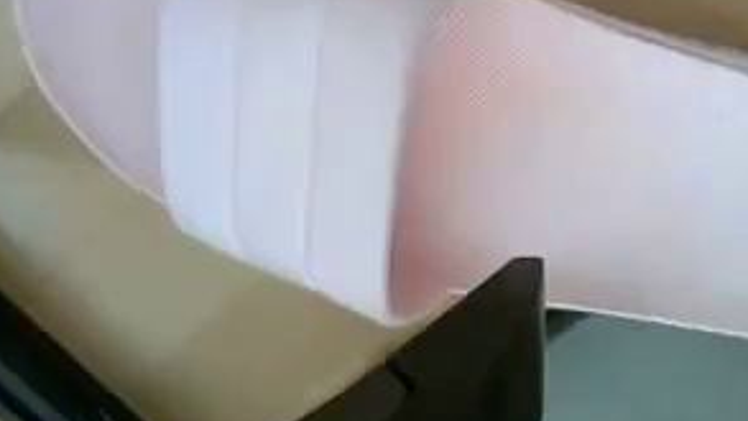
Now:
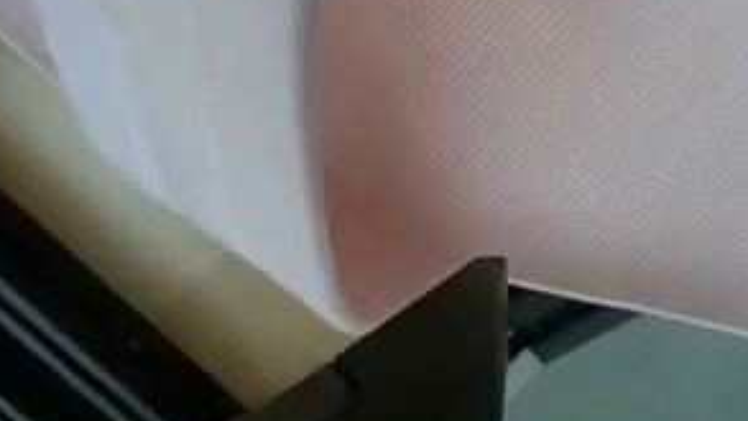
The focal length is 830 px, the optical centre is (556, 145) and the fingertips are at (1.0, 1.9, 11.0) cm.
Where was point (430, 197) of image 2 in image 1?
[442, 237]
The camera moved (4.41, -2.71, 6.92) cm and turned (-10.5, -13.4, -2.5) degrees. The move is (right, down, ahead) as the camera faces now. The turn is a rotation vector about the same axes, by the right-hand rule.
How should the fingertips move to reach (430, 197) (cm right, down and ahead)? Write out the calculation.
Match in image 1: (442, 237)
Lens distortion: small
With the camera's turn undone = (442, 237) rotated by (10.5, 13.4, 2.5) degrees = (637, 83)
Shift in x = 637 − 430 = 207 px
Pixels from centre = 637 − 556 = 81 px
Depth = (focal length × move right − pixels from centre × move ahead) ÷ shift = (830 × 4.41 − 81 × 6.92) ÷ 207 = (3660.3 − 560.52) ÷ 207 = 3099.78 ÷ 207 = 15.0 cm
Right of the camera = (x − centre x) × depth ÷ focal length = (430 − 556) × 15.0 ÷ 830 = -2.3 cm
Down from the camera = (y − centre y) × depth ÷ focal length = (197 − 145) × 15.0 ÷ 830 = 0.9 cm
Offset = (right, down, depth) − fingertips = (-2.3, 0.9, 15.0) − (1.0, 1.9, 11.0) = (-3.3, -1.0, 4.0) cm
Between the fingers? no
